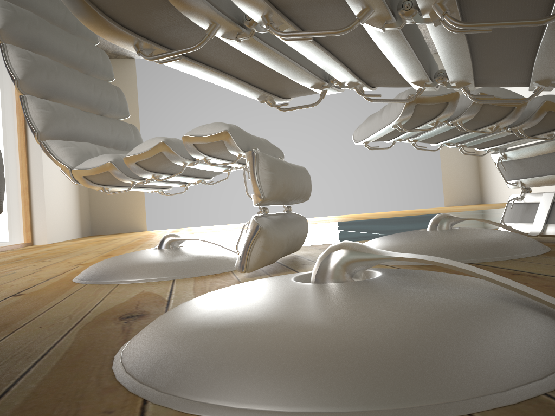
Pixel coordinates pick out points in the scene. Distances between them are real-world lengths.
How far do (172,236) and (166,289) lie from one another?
407mm

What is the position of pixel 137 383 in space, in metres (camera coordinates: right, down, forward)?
(-0.13, 0.18, 0.45)

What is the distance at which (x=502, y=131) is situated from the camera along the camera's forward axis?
128cm

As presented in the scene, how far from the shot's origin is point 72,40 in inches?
62.9

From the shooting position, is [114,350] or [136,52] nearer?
[136,52]

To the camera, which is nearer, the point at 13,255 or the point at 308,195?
the point at 308,195

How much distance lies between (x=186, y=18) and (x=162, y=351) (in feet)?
1.09

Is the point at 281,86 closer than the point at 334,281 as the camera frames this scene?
No

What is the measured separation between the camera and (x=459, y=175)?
765 centimetres

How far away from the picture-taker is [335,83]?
751 mm

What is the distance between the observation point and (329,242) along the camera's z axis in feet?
6.77

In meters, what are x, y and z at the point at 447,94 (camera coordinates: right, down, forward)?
(0.39, -0.23, 1.10)

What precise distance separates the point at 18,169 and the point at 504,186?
6354 mm

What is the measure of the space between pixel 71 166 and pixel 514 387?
116 cm

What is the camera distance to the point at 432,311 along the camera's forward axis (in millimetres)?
454

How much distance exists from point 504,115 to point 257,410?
1043 mm

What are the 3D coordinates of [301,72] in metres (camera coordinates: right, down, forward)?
(0.03, -0.17, 0.68)

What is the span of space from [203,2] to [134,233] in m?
5.75

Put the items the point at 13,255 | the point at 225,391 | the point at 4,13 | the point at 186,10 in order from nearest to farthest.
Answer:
the point at 225,391, the point at 186,10, the point at 4,13, the point at 13,255

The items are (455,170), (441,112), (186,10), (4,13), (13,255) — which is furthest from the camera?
(455,170)

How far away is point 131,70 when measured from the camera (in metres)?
6.79

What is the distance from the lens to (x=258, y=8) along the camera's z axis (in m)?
0.44

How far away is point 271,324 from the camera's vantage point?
46cm
